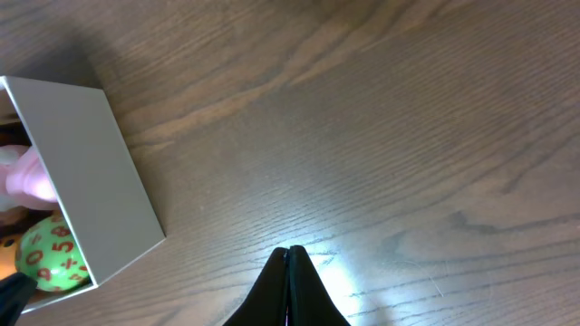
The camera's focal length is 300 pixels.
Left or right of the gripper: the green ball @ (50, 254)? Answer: Left.
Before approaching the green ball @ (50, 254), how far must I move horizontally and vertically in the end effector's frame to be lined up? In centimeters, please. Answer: Left: 19.9cm, then down: 10.1cm.
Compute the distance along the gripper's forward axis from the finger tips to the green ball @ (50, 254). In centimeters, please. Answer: About 11.7cm.
